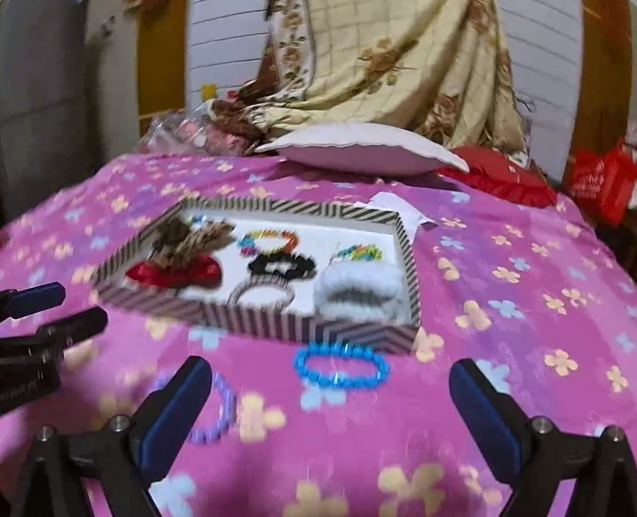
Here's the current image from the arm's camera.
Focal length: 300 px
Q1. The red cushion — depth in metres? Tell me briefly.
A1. The depth is 0.615 metres.

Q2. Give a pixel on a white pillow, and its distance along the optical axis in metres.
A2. (361,153), 0.575 metres

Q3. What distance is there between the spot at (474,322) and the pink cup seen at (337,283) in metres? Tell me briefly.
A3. I can't spot any pink cup.

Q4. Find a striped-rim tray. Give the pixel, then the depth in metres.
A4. (263,320), 0.235 metres

